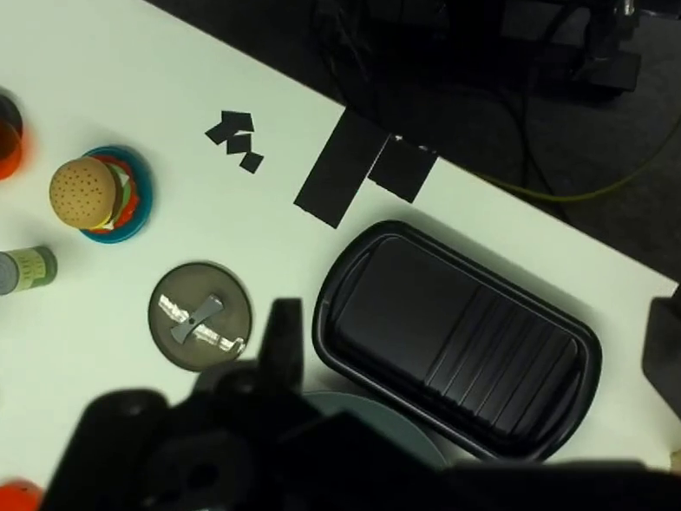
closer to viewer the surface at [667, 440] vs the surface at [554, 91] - The surface at [667, 440].
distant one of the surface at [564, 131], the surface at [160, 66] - The surface at [564, 131].
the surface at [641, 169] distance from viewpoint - 128 cm.
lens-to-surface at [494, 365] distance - 59 cm.
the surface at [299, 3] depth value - 137 cm.
